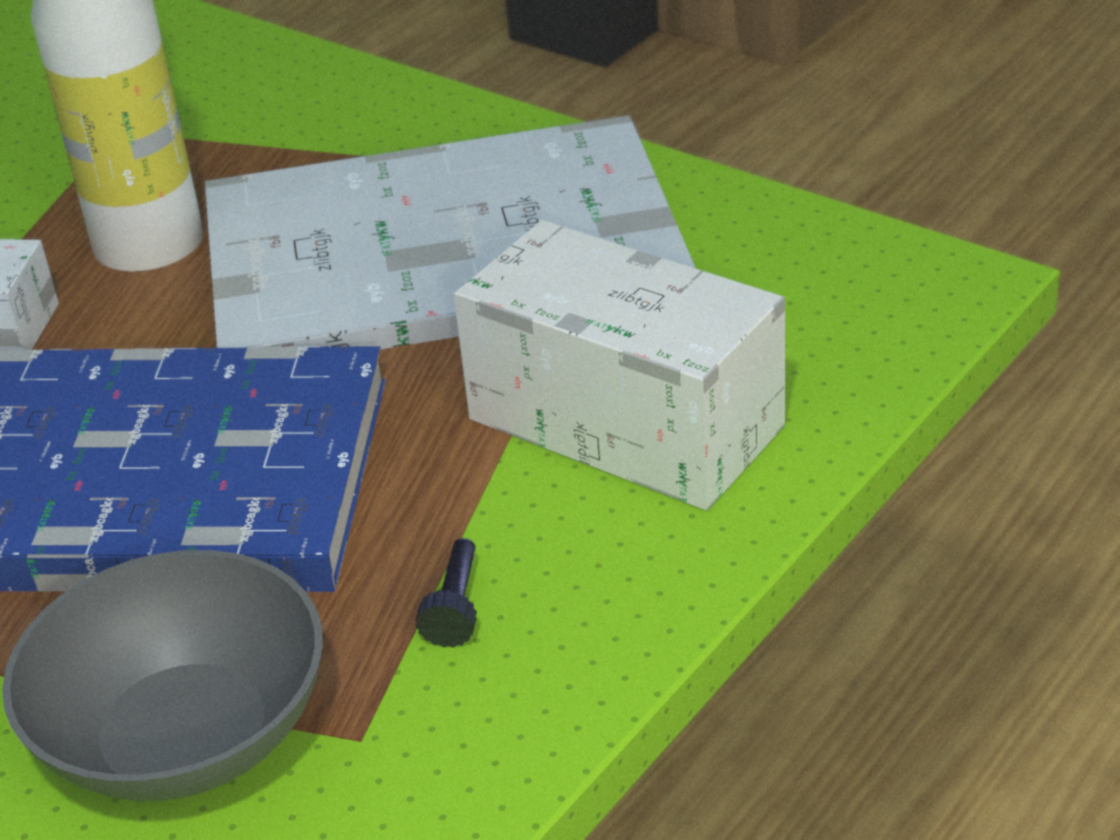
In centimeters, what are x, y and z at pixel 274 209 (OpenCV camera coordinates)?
(-15.3, -11.3, 103.8)

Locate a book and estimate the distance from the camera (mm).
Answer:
(415, 231), 1012 mm

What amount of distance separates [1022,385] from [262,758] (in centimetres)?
149.7

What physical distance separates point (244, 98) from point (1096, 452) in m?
1.126

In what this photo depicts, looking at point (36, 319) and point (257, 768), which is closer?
point (257, 768)

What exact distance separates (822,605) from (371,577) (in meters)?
1.072

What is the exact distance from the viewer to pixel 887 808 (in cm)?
164.5

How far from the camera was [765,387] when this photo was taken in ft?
2.806

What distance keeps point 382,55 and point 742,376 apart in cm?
203.3

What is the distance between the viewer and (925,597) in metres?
1.839

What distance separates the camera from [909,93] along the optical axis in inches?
101.65

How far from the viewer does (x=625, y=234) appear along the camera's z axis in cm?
99.5

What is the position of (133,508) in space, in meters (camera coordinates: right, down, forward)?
(-0.185, 0.038, 0.842)

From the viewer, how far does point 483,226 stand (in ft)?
3.317

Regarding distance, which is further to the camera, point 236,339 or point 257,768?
point 236,339

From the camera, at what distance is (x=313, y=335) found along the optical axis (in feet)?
3.101

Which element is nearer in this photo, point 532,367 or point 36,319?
point 532,367

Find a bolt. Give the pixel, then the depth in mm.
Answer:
(449,604), 779 mm

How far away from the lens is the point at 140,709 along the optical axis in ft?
2.528
